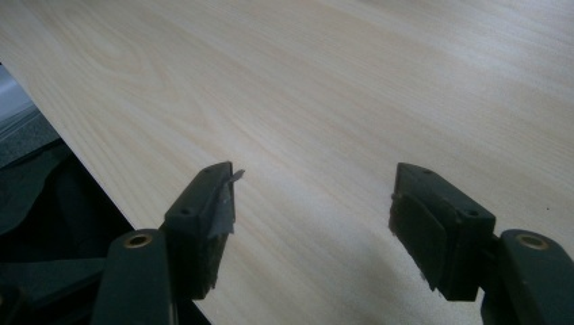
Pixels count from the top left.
(1) I need the actual distance from the spot at pixel (198, 136) to the spot at pixel (485, 25), not the on-screen one.
Solution: 193 mm
(2) Taking depth into account, what's the distance between the spot at pixel (289, 183) and the spot at pixel (284, 285)?
Solution: 47 mm
(3) Is the separation between the spot at pixel (198, 136) and the camera under 400 mm?
Solution: yes
(4) Depth comparison between the spot at pixel (571, 191) and the spot at pixel (465, 268): which is farther?
Solution: the spot at pixel (571, 191)
(5) From where this photo was taken, how far away is the spot at pixel (284, 285)?
Solution: 124 mm
(6) The spot at pixel (391, 126): less than 200 mm from camera?
Solution: yes
(7) Can you tell how far the spot at pixel (289, 183) is from the camera?
Solution: 147 mm
(8) Please report the distance between the lens and the spot at pixel (485, 25).
Solution: 187 mm
